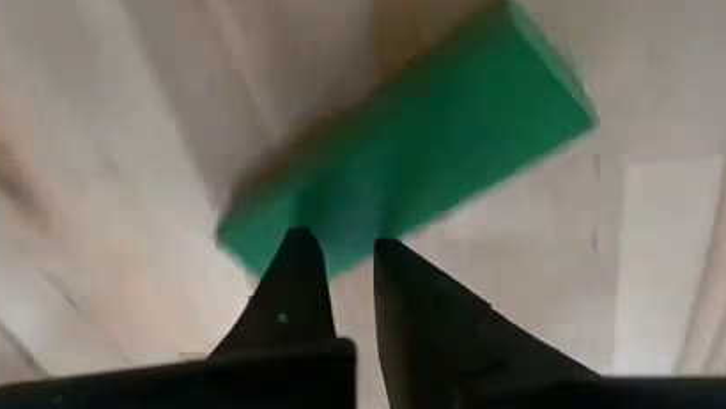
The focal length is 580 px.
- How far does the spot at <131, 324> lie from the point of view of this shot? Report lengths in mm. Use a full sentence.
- The range from the camera to the spot at <131, 324> is 169 millimeters.
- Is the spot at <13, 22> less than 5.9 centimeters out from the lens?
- no
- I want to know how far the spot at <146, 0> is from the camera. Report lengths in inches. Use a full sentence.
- The z-distance from the camera to the spot at <146, 0> is 4.1 inches.
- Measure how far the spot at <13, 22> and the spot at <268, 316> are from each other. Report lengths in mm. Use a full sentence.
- The distance of the spot at <13, 22> from the spot at <268, 316> is about 85 millimeters.
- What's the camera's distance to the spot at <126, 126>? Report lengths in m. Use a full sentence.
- The z-distance from the camera to the spot at <126, 126> is 0.123 meters.
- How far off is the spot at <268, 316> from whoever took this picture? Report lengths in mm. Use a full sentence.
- Relative to the camera, the spot at <268, 316> sits at a depth of 75 millimeters.
